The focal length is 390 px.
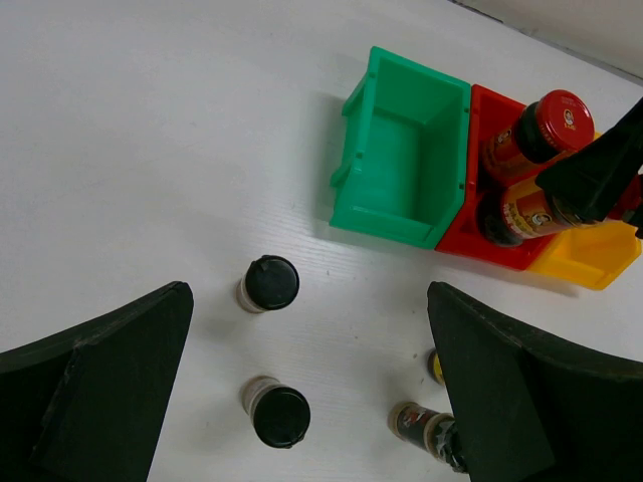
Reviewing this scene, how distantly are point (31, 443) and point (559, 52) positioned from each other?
74.5cm

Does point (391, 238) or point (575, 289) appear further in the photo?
point (575, 289)

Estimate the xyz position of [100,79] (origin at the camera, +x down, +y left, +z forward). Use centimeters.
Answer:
(-16.5, 22.0, 38.3)

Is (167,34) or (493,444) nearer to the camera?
(493,444)

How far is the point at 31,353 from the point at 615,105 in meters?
0.776

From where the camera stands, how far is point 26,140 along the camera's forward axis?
13.91 inches

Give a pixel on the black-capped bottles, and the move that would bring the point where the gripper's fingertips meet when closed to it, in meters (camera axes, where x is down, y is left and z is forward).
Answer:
[271, 283], offset (0.011, 0.033, 0.141)

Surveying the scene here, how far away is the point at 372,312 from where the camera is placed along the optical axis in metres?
0.418

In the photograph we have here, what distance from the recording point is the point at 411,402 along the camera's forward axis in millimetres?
411

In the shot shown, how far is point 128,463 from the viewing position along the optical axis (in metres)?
0.102

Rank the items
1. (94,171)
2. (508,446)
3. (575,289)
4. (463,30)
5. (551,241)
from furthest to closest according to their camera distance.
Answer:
(463,30)
(575,289)
(551,241)
(94,171)
(508,446)

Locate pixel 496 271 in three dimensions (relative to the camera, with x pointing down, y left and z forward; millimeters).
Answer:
(30, -210, 477)

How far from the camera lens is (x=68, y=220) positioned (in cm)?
35.1

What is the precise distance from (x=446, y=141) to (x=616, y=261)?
0.838 feet

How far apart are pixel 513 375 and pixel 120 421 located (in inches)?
3.72

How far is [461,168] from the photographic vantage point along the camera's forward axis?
1.300ft

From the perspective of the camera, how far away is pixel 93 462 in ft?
0.285

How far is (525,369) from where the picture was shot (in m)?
0.079
